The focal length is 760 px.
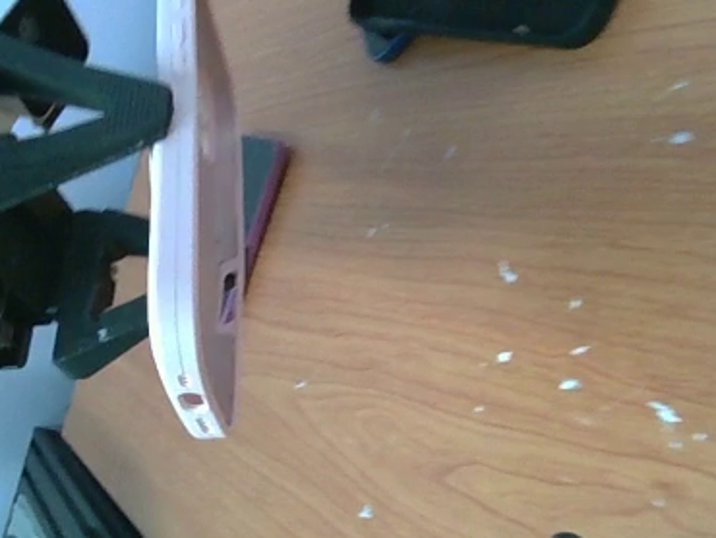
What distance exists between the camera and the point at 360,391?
1.106 feet

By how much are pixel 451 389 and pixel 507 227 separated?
65mm

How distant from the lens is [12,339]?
0.256 m

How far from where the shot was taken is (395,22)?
1.197ft

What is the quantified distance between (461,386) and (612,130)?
0.104 metres

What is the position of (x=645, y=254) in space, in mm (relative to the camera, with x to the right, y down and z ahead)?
(88, -4, 248)

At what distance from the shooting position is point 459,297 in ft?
1.003

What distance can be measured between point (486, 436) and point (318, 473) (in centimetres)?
10.0

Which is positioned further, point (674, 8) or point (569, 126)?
point (569, 126)

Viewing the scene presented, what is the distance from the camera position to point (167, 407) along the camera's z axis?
0.487m

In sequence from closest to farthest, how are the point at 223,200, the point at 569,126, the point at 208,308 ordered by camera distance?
the point at 208,308 → the point at 223,200 → the point at 569,126

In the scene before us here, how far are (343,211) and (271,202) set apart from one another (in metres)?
0.067

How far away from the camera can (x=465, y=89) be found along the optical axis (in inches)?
13.25

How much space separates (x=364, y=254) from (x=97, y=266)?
13.4 cm

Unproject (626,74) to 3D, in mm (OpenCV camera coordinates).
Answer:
(90, -66, 272)

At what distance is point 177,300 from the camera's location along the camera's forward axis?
0.179 metres

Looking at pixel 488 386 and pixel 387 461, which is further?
pixel 387 461

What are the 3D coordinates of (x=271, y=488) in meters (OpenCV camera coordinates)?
(-0.043, 0.109, 0.371)

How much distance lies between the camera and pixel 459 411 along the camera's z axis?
0.289m

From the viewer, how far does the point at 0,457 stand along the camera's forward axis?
0.700 metres

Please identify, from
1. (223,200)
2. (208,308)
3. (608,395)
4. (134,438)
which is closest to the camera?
(208,308)

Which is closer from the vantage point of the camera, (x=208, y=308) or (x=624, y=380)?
(x=208, y=308)
